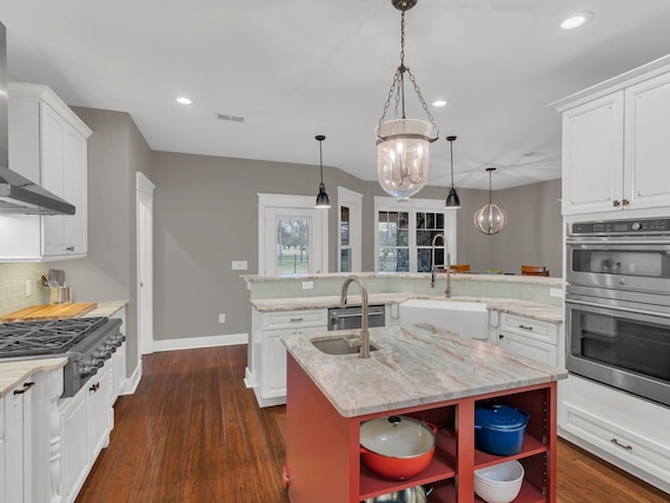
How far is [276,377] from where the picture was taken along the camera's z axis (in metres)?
3.27

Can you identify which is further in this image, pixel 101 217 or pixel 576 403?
pixel 101 217

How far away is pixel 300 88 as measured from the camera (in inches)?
122

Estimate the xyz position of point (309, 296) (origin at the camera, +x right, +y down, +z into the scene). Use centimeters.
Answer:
(-27, 47, 386)

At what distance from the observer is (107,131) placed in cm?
353

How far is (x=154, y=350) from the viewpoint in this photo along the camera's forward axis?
16.3ft

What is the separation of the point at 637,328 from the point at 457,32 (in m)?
2.09

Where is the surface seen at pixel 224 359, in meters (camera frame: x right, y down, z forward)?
(-1.39, 1.36, 4.67)

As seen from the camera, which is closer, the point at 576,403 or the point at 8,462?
the point at 8,462

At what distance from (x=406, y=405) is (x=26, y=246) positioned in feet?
8.80

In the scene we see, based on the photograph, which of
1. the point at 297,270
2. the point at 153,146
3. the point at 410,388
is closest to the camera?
the point at 410,388

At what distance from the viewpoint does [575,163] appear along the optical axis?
2555 millimetres

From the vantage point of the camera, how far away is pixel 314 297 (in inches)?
151

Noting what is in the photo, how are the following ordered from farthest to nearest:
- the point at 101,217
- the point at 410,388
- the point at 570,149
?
the point at 101,217 > the point at 570,149 > the point at 410,388

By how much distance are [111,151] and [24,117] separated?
1053mm

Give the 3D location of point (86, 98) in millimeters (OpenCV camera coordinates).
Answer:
(-2168, -1338, 3265)

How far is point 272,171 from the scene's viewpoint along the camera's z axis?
5.56 metres

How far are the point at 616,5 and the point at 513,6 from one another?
1.78 feet

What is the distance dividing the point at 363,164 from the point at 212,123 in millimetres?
2569

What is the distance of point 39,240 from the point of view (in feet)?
8.27

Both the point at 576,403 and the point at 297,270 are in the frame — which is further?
the point at 297,270

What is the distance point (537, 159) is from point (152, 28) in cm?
524

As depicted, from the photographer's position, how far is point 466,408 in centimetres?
132
